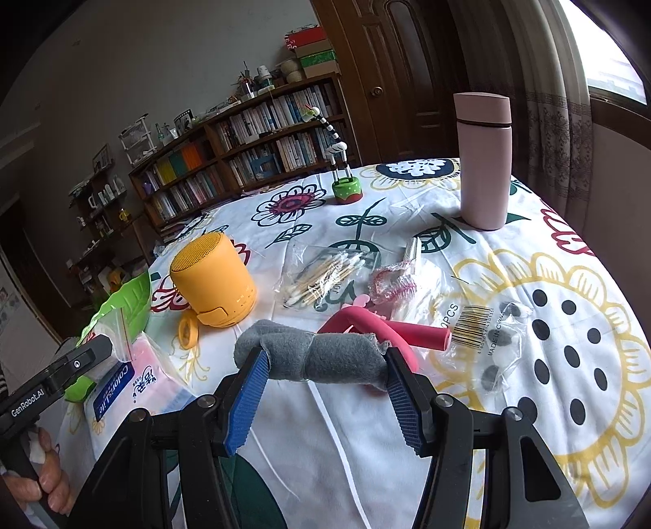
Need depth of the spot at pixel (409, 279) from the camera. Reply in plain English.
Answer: The spot at pixel (409, 279) is at a depth of 19.9cm.
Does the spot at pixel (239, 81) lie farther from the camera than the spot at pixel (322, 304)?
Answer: Yes
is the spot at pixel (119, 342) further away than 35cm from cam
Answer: No
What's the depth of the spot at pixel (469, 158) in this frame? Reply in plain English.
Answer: Measured from the camera, the spot at pixel (469, 158) is 21.1cm away.
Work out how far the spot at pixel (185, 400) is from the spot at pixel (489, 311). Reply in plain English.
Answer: The direct distance between the spot at pixel (185, 400) and the spot at pixel (489, 311) works out to 26.6cm.
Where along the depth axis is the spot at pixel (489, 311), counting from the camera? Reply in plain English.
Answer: Relative to the camera, the spot at pixel (489, 311) sits at a depth of 17.4cm.
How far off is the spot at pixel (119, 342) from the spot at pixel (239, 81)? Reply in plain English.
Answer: Going straight from the spot at pixel (239, 81) to the spot at pixel (119, 342) covers 166.2cm.
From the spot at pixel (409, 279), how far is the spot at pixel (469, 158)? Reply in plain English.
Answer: Measured point to point, the spot at pixel (409, 279) and the spot at pixel (469, 158) are 15.7cm apart.
